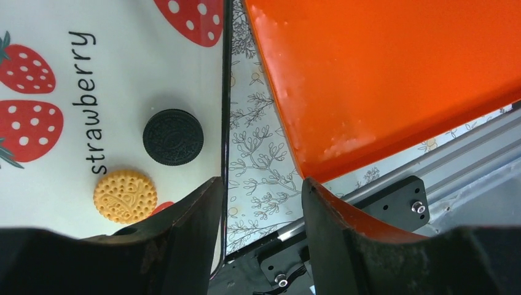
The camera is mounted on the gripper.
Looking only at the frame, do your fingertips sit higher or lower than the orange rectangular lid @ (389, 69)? Lower.
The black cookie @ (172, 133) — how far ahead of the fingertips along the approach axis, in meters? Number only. 0.062
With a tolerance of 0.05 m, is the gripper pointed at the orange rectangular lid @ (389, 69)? No.
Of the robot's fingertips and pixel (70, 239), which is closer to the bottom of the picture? Pixel (70, 239).
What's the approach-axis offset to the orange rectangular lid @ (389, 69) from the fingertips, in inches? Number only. 5.2
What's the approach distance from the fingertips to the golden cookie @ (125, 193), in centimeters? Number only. 2.8
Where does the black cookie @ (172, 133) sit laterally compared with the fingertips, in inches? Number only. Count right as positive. -2.8
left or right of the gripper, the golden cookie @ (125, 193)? left
